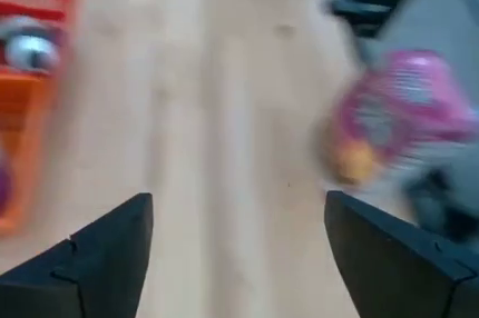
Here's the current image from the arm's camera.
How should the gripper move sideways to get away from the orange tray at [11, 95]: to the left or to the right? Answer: right
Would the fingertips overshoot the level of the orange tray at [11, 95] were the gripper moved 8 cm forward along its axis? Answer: no
